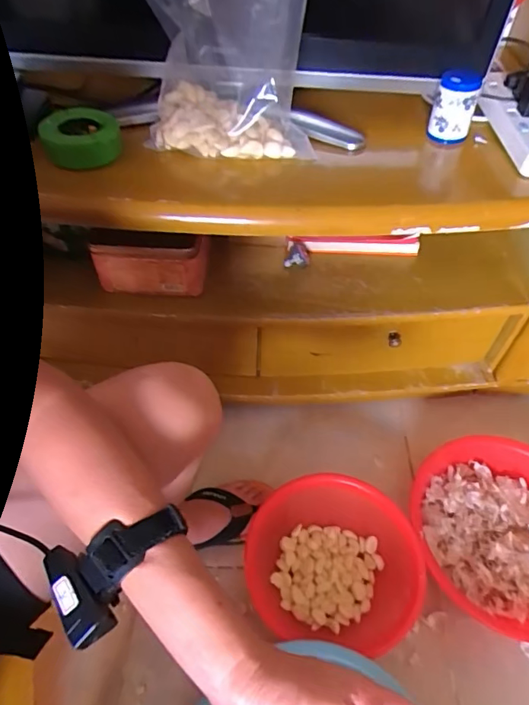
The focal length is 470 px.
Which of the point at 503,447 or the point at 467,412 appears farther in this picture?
the point at 467,412

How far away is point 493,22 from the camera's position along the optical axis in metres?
0.599

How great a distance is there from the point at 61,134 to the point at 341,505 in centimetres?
69.3

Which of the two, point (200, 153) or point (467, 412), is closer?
point (200, 153)

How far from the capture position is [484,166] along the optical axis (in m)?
0.672

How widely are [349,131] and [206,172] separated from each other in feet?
0.705

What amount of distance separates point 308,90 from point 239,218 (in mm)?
302

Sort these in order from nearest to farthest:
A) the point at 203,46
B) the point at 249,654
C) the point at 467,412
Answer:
the point at 249,654 → the point at 203,46 → the point at 467,412

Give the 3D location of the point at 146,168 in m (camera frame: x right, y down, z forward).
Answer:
(-0.168, -0.263, 0.677)

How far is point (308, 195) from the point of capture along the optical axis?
69.7 centimetres

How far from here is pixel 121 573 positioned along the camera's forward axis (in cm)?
33.2

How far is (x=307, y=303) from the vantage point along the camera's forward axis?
2.604ft

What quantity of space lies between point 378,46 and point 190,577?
0.694 m

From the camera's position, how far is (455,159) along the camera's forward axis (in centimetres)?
70.1

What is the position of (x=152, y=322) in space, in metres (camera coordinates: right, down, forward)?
(-0.189, -0.051, 0.802)

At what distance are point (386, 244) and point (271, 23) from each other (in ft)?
1.384

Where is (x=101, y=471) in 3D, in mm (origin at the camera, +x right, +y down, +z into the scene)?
(-121, 88, 350)

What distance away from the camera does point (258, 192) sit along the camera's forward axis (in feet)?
2.240

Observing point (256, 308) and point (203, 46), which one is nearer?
point (203, 46)

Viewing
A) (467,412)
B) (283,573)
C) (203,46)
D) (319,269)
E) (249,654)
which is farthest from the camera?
(467,412)

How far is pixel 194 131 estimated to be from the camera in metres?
0.626

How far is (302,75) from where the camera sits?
70.1 centimetres

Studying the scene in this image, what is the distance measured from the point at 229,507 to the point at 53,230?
55.5 cm
